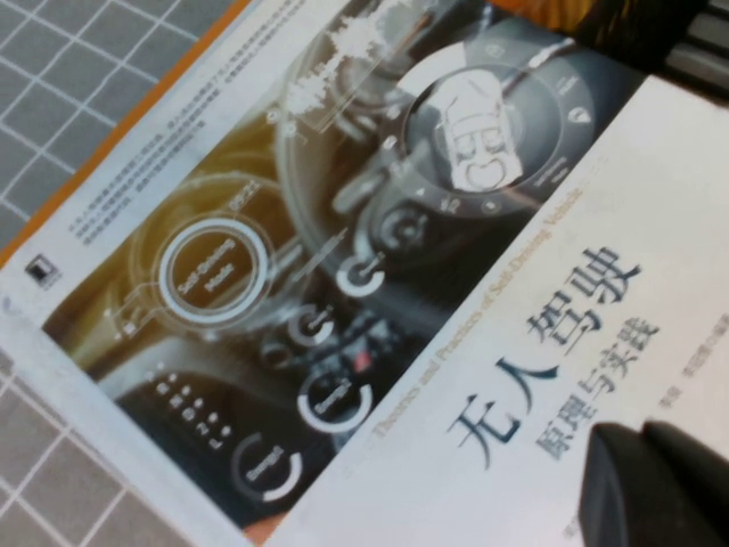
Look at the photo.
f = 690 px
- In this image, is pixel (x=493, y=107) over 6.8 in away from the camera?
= Yep
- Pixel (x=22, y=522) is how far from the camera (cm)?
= 24.6
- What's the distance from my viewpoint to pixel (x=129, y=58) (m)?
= 0.340
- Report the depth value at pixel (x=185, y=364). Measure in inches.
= 8.7
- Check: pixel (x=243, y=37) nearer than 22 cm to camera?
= Nope
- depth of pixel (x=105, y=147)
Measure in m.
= 0.266
